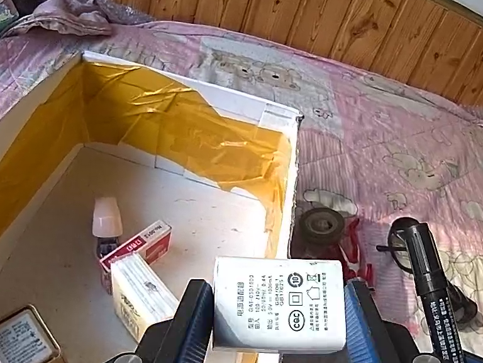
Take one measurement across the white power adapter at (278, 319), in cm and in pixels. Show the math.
Actual size ~ 3.0 cm
Edge pixels: (277, 353), (281, 259)
Size in the image = sqrt((281 - 277)**2 + (353 - 259)**2) = 94 px
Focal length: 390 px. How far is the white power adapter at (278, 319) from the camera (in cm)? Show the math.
Distance = focal length * actual size / size in the image = 390 * 3.0 / 94 = 12.4 cm
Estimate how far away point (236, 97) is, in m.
0.344
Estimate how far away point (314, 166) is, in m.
0.502
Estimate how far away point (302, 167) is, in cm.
49.3
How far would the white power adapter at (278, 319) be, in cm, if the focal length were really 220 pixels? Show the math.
Distance = focal length * actual size / size in the image = 220 * 3.0 / 94 = 7.0 cm
